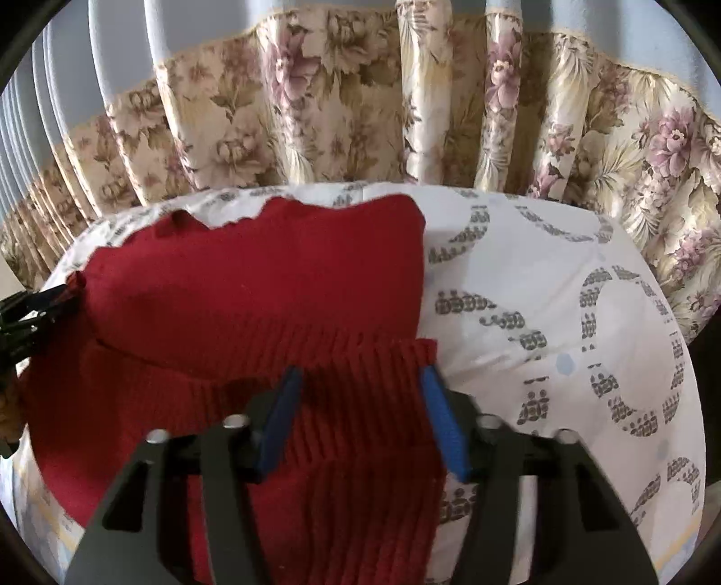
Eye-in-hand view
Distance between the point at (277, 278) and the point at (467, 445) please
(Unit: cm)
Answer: Best guess: 14.5cm.
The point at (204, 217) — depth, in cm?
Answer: Roughly 29.4cm from the viewpoint.
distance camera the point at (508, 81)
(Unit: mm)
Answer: That's 240mm.
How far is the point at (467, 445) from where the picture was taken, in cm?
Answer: Looks like 6.7cm.
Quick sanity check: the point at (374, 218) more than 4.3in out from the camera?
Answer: Yes.
